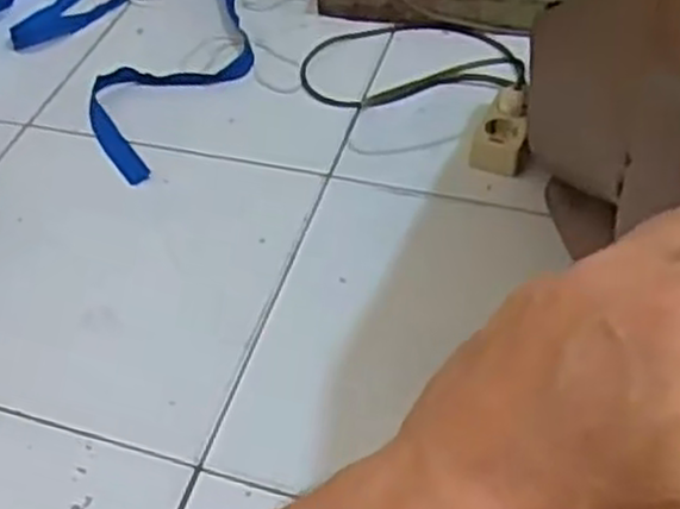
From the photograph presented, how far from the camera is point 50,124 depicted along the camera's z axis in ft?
3.58

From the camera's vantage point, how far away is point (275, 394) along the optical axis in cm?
83.9

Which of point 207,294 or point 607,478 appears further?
point 207,294

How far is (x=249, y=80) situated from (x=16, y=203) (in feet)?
1.11

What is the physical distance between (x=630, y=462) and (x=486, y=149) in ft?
2.54

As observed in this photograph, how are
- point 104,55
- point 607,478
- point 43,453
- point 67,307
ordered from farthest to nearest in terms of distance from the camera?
point 104,55 → point 67,307 → point 43,453 → point 607,478

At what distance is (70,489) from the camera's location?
748 millimetres

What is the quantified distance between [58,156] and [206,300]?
291mm

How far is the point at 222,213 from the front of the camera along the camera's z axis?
990mm

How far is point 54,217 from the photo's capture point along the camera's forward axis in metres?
0.97

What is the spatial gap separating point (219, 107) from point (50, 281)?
327 millimetres

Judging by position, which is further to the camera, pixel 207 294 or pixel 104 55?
pixel 104 55

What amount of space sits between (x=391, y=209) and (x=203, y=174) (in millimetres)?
218

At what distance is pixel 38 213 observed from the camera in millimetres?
973

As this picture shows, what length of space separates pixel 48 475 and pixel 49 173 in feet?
1.30

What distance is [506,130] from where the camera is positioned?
1.03 metres

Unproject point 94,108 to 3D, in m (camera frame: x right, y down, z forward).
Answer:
(-0.302, -0.180, 1.098)

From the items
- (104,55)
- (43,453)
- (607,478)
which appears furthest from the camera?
(104,55)

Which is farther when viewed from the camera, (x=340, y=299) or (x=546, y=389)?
(x=340, y=299)

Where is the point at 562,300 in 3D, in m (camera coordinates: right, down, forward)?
(0.068, 0.014, 0.303)

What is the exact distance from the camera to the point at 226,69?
3.787 ft

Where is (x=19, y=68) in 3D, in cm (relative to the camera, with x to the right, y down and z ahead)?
(-42.6, -24.9, 116.9)

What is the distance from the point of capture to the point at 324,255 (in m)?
0.94
